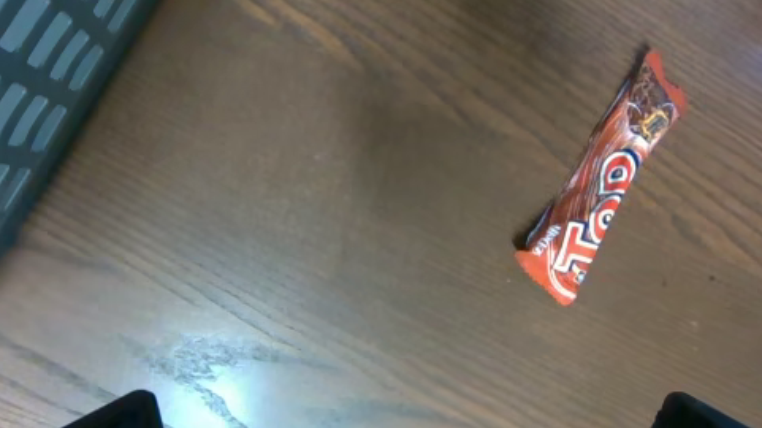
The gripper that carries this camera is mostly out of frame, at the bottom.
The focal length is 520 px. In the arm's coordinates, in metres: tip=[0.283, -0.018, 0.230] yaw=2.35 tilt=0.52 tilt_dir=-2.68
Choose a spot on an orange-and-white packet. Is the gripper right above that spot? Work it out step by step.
Orange-and-white packet: at (566, 236)
Where the gripper would land: (338, 303)
Error right in the picture ≈ 0.143 m
Error up in the picture ≈ 0.044 m
Picture right, in the arm's axes = (cos(yaw), sin(yaw)) = (cos(2.35), sin(2.35)) = (-0.703, 0.711)
Picture up, in the arm's axes = (-sin(yaw), cos(yaw)) = (-0.711, -0.703)
Move = error right · picture right + error up · picture up = 0.143 · (-0.703, 0.711) + 0.044 · (-0.711, -0.703) = (-0.132, 0.071) m
Goal = tip + move = (0.283, -0.018) + (-0.132, 0.071) = (0.151, 0.053) m
Length of the move = √((-0.132)² + 0.071²) = 0.150 m
Lined up (within 0.02 m)? 0.150 ≥ 0.02, so no
